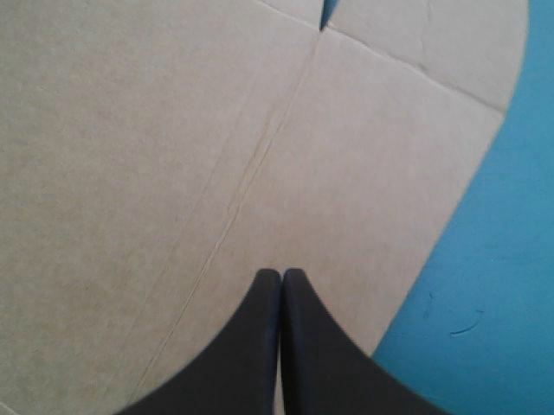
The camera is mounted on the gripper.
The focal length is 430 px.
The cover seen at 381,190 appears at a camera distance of 23.5 cm.
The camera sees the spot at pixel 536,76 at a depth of 22.9 cm.
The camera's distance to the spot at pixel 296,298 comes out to 9.9 cm.
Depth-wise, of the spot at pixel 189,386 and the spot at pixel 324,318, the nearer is the spot at pixel 189,386.
